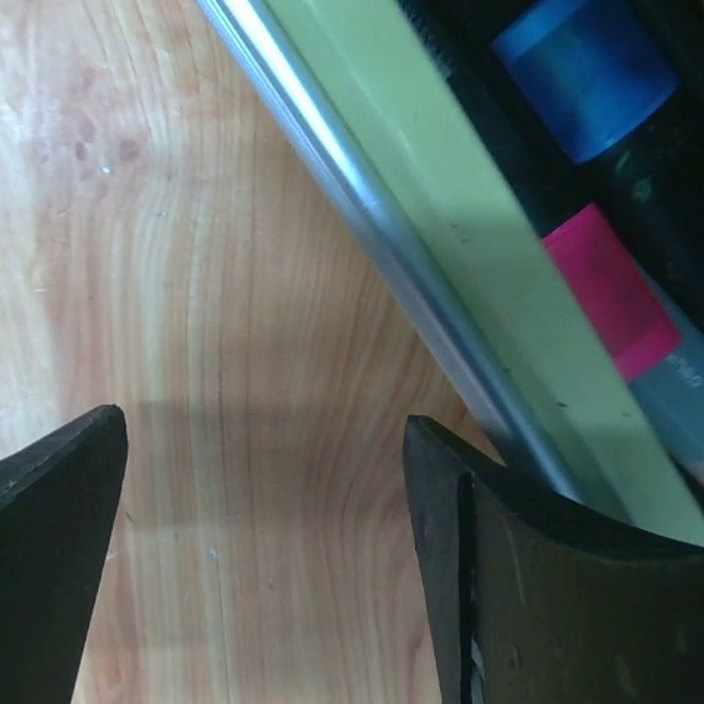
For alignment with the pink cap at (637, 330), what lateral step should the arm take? 7.2 centimeters to the right
